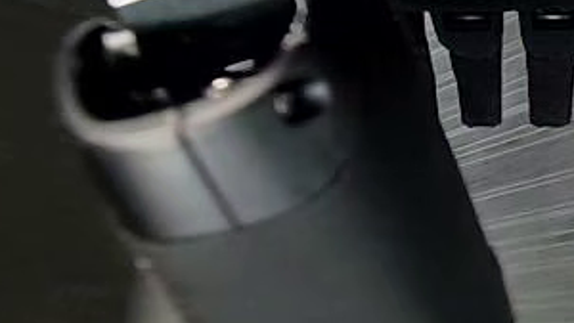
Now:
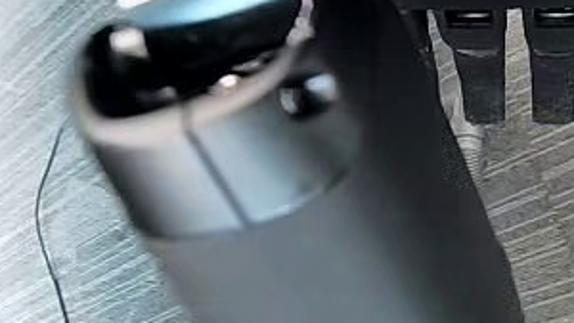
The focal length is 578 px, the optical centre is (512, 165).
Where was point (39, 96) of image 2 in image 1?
hidden
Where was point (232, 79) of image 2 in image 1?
on the gripper
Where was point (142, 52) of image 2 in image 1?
on the gripper
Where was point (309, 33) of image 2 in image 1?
on the gripper
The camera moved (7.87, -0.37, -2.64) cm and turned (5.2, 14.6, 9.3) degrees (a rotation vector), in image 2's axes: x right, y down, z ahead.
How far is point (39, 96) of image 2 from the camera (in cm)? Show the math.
In image 1: hidden, so can't triangulate
Depth by eye ≈ 113.3 cm
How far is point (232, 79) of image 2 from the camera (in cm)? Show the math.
In image 1: it moves with the camera, so can't triangulate
Depth by eye ≈ 4.8 cm
